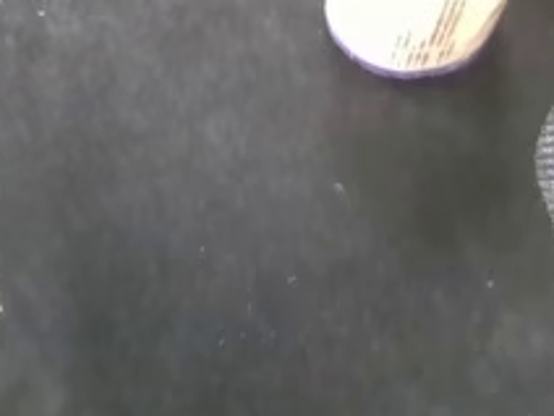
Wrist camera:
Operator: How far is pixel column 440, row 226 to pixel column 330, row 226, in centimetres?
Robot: 3.8 cm.
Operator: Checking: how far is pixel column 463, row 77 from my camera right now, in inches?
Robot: 13.0 in.
